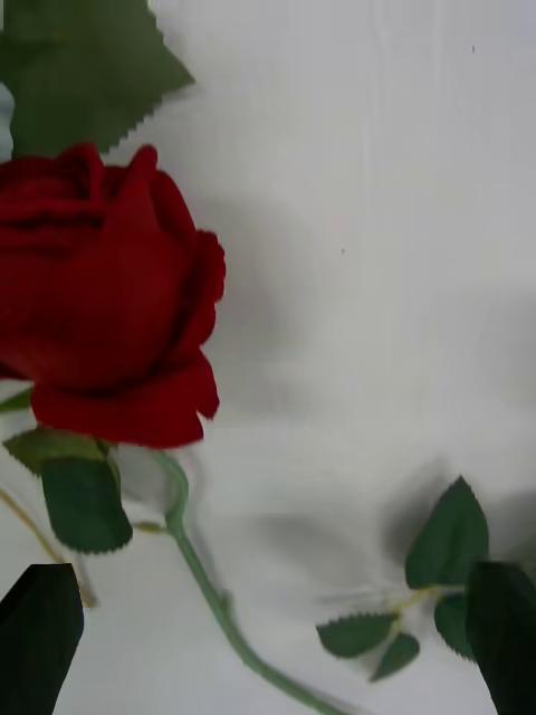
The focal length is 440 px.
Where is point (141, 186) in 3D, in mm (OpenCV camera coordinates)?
(-29, -41, 105)

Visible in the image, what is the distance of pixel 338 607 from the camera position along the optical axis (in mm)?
207

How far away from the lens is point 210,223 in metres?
0.152

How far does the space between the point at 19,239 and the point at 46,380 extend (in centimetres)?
3.7

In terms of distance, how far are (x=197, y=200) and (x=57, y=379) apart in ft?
0.251

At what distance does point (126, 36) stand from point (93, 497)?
0.148m

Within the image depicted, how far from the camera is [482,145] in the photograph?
13.4cm

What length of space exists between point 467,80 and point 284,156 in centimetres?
5.8

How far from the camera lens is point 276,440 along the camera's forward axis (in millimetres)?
179

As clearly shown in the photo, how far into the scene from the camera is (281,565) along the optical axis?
0.202m

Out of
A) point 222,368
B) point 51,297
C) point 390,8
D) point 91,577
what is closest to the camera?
point 51,297

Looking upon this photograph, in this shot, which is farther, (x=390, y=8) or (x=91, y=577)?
(x=91, y=577)

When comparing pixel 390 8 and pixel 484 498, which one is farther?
pixel 484 498

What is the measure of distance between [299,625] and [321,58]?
0.237 meters

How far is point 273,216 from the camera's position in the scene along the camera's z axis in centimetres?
14.9

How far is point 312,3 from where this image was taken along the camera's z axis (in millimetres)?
127

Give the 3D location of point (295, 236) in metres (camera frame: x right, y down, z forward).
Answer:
(0.011, -0.042, 0.150)

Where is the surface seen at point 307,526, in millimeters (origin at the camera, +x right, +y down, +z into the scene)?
(20, 74, 192)

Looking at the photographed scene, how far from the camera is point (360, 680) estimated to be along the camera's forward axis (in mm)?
224

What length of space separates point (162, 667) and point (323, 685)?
0.087 metres

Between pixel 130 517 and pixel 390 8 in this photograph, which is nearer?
pixel 390 8

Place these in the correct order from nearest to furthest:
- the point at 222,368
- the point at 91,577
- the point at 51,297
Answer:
1. the point at 51,297
2. the point at 222,368
3. the point at 91,577

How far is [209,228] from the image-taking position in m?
0.153
